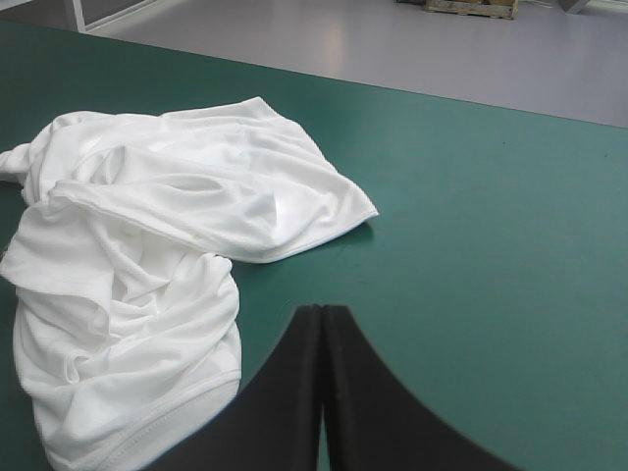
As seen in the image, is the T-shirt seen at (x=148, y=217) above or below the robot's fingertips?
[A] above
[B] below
[A] above
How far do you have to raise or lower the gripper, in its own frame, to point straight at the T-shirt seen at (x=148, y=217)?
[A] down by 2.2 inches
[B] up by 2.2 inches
[A] down by 2.2 inches
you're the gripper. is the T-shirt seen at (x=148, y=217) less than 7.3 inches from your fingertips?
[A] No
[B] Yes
[A] No
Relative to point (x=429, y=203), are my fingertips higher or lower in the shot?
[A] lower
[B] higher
[A] lower
